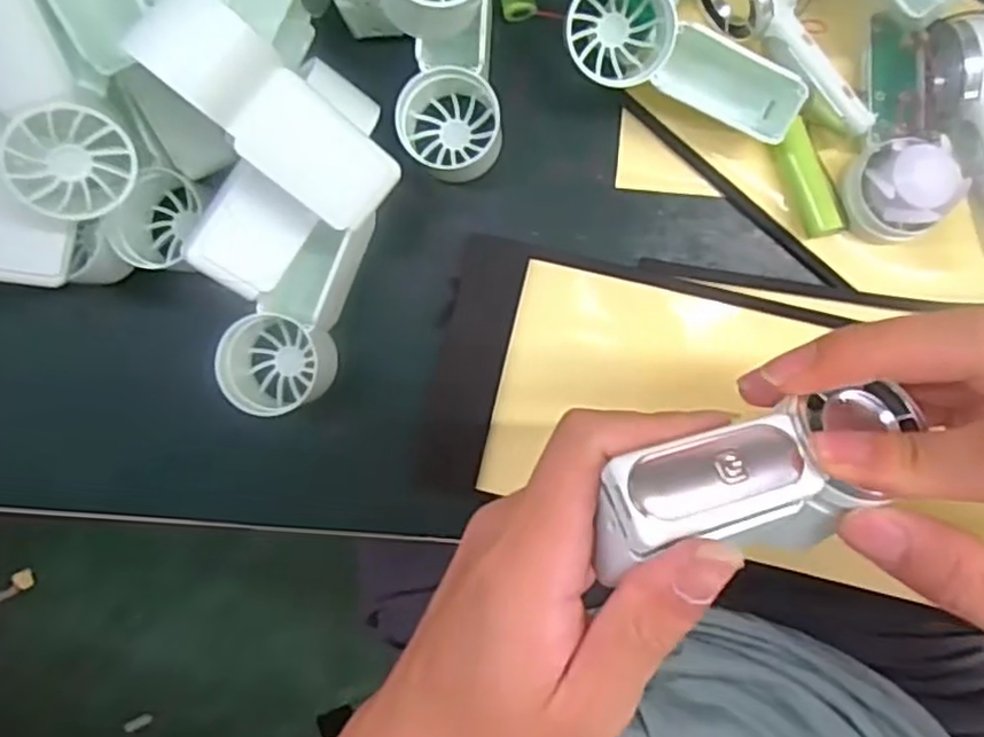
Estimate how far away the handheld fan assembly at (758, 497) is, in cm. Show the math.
Opposite edges: (598, 499), (923, 425)
Physical size ≈ 9.2 cm
Size in the image = √((923 - 598)² + (499 - 425)²) = 333 px
Focal length ≈ 760 px
Distance = focal length × physical size / size in the image = 760 × 9.2 / 333 = 21.0 cm
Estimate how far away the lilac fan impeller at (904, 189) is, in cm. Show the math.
Opposite edges: (840, 189), (968, 189)
Physical size ≈ 5.0 cm
Size in the image = 968 - 840 = 128 px
Distance = focal length × physical size / size in the image = 760 × 5.0 / 128 = 29.7 cm
